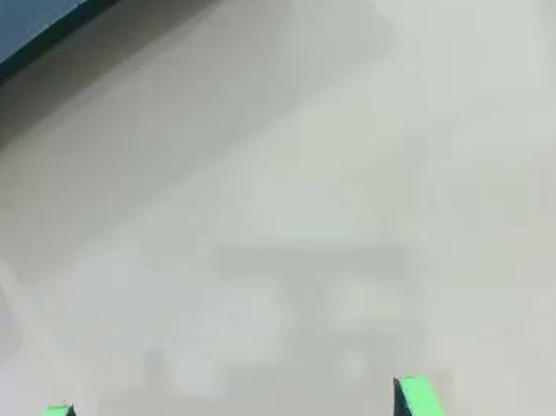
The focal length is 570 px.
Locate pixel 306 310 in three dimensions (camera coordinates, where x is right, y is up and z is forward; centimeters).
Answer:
(1.2, -4.4, 24.2)

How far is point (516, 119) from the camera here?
0.250m

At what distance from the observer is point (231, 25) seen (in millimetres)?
266

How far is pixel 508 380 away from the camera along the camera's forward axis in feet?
0.760

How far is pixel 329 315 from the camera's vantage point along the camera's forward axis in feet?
0.792

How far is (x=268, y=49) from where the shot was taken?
0.263 metres

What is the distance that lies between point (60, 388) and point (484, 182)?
0.712 feet

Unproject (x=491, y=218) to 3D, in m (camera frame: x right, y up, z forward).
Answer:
(0.095, -0.004, 0.244)

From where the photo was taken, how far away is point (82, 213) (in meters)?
0.256

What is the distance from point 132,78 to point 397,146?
0.422 ft

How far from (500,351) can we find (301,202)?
111 mm

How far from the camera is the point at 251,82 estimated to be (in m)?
0.261

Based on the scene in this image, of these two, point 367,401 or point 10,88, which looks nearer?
point 367,401

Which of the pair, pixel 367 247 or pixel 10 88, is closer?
pixel 367 247

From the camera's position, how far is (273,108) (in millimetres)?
258

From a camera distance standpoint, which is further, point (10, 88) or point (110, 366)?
point (10, 88)

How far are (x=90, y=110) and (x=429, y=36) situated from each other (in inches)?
6.58

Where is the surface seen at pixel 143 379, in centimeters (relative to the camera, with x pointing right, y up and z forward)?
(-6.0, -7.7, 24.2)

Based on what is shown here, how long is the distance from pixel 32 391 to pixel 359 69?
0.712 ft

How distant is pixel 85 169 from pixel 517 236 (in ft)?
0.663

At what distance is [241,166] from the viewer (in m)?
0.254
